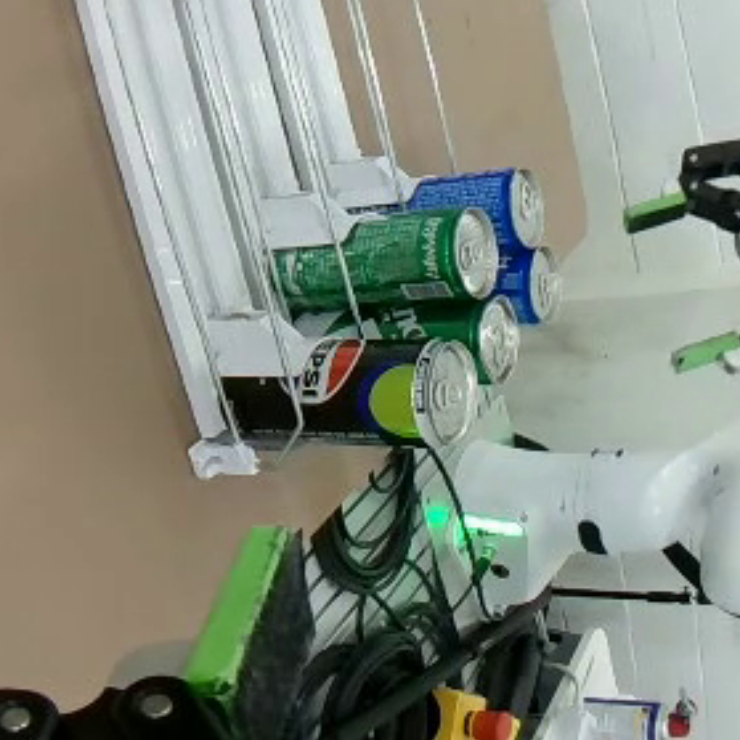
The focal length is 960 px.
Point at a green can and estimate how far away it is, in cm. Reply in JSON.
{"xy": [436, 255], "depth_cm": 50.7}
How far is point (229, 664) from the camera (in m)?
0.101
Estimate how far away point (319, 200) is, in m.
0.566
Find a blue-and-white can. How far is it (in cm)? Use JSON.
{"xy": [507, 192], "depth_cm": 57.5}
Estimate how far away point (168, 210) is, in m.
0.503
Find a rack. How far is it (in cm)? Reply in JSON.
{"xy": [242, 163], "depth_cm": 56.0}
